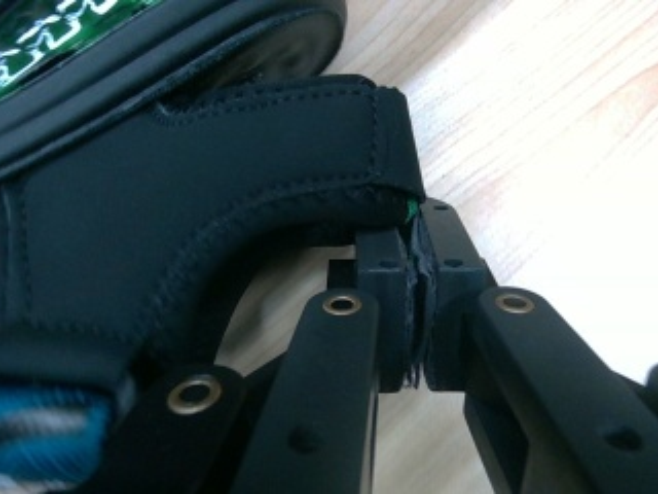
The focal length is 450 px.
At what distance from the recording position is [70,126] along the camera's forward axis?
105 mm

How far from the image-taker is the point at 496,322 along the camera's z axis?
7.0cm

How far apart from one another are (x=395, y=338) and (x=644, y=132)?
10.9 cm

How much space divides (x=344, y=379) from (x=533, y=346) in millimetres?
29

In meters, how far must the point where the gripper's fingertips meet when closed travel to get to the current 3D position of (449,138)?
0.046

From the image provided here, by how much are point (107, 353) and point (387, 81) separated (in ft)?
0.357

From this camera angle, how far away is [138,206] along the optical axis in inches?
3.94

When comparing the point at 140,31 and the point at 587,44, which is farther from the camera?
the point at 587,44

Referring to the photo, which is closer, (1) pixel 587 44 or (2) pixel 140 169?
(2) pixel 140 169

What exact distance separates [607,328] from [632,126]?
0.063 metres

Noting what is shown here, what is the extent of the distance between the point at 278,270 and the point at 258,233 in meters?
0.044

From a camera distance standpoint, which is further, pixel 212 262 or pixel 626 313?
pixel 626 313

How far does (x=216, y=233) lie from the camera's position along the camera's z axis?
8.9cm

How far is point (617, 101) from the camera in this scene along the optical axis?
131mm

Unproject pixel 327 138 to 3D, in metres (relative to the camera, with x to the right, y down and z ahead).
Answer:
(0.000, -0.022, 0.093)

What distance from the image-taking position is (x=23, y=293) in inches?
3.41

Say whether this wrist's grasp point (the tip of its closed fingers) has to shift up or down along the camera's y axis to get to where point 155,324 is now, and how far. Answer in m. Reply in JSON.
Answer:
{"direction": "down", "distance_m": 0.019}

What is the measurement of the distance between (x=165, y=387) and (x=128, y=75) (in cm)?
7.4

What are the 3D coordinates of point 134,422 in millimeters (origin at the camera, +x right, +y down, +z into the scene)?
(-24, 22, 58)

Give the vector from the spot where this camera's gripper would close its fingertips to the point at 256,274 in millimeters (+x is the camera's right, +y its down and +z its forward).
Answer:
(-35, 13, 24)

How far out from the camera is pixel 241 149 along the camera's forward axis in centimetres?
10.4

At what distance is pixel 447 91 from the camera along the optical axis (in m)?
0.138

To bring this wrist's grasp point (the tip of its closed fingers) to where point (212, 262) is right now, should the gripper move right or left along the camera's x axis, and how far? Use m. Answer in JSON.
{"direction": "left", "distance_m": 0.037}

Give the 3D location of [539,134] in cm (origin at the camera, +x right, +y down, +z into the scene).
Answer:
(6.5, -3.5, 13.2)

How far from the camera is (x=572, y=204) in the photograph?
12.7 cm
